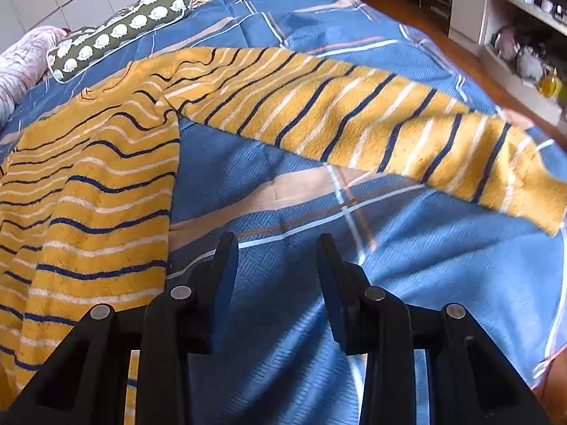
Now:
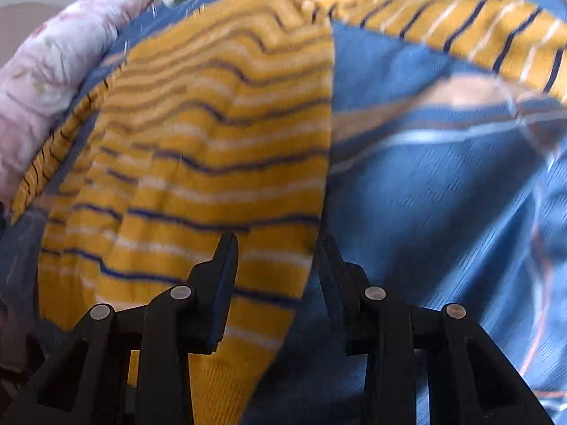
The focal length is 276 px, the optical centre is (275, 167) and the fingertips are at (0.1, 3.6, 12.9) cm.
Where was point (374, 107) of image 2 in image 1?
[203, 218]
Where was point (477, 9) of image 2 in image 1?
[315, 94]
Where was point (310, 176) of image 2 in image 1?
[153, 286]
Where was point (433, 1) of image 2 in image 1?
[276, 88]
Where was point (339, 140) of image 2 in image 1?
[174, 250]
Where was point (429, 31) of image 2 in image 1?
[262, 127]
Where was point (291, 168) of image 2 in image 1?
[139, 275]
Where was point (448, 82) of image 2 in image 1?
[273, 182]
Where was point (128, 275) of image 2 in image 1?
[35, 366]
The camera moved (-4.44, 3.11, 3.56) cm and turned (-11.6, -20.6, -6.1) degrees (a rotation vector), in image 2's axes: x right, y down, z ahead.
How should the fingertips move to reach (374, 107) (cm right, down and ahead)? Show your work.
Same point in image 1: (203, 218)
Lens distortion: too large to triangulate
Depth by eye ≈ 16.8 cm
Right of the camera ≈ 6.4 cm
Down from the camera ≈ -3.9 cm
From the fingertips = (right, down, depth) - fingertips = (6.4, -3.9, 16.8) - (0.1, 3.6, 12.9) = (6.3, -7.5, 3.9) cm
If I closed now, would that point be between the fingertips? no
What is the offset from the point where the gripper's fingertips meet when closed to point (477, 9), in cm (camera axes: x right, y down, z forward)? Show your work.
Same point in image 1: (315, 94)
Lens distortion: too large to triangulate
Depth by eye ≈ 15.6 cm
Right of the camera ≈ 17.0 cm
Down from the camera ≈ -13.3 cm
From the fingertips = (right, down, depth) - fingertips = (17.0, -13.3, 15.6) - (0.1, 3.6, 12.9) = (16.9, -16.9, 2.7) cm
If I closed now, would that point be between the fingertips? no
